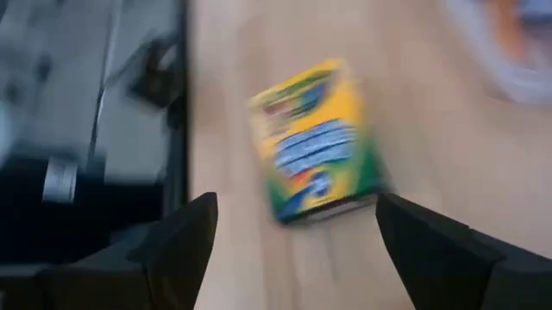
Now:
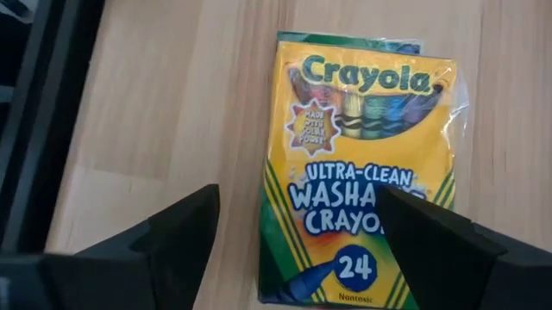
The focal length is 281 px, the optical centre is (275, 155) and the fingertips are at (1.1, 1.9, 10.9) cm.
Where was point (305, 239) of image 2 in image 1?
[287, 181]
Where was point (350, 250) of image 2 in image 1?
[317, 175]
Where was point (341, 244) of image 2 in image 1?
[309, 175]
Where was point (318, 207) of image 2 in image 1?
[290, 161]
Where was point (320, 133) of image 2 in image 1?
[283, 123]
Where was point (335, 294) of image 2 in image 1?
[313, 202]
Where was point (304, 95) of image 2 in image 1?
[271, 111]
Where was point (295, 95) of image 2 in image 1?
[266, 113]
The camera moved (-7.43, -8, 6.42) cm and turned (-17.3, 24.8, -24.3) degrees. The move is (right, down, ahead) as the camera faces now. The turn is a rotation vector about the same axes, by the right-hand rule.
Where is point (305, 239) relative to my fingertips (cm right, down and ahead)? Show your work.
Match in image 1: (287, 181)
Lens distortion: small
Without the rotation = (287, 181) rotated by (17.3, -24.8, 24.3) degrees = (167, 70)
Disparity in y = 70 - 239 = -169 px
Pixels from centre = 70 - 155 = -85 px
Depth = (focal length × move down - pixels from centre × move ahead) / disparity = (281 × (-8) - (-85) × 6.42) / (-169) = (-2248 - (-545.7)) / (-169) = -1702.3 / (-169) = 10.1 cm
Right of the camera = (x - centre x) × depth / focal length = (305 - 275) × 10.1 / 281 = 1.1 cm
Down from the camera = (y - centre y) × depth / focal length = (239 - 155) × 10.1 / 281 = 3.0 cm
Offset = (right, down, depth) - fingertips = (1.1, 3.0, 10.1) - (1.1, 1.9, 10.9) = (0.0, 1.1, -0.8) cm
If I closed now, would that point be between the fingertips? yes
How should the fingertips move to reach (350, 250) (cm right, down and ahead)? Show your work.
Match in image 1: (317, 175)
Lens distortion: small
Without the rotation = (317, 175) rotated by (17.3, -24.8, 24.3) degrees = (201, 79)
Disparity in y = 79 - 250 = -171 px
Pixels from centre = 79 - 155 = -76 px
Depth = (focal length × move down - pixels from centre × move ahead) / disparity = (281 × (-8) - (-76) × 6.42) / (-171) = (-2248 - (-487.92)) / (-171) = -1760.08 / (-171) = 10.3 cm
Right of the camera = (x - centre x) × depth / focal length = (350 - 275) × 10.3 / 281 = 2.7 cm
Down from the camera = (y - centre y) × depth / focal length = (250 - 155) × 10.3 / 281 = 3.5 cm
Offset = (right, down, depth) - fingertips = (2.7, 3.5, 10.3) - (1.1, 1.9, 10.9) = (1.6, 1.6, -0.6) cm
If I closed now, would that point be between the fingertips? maybe
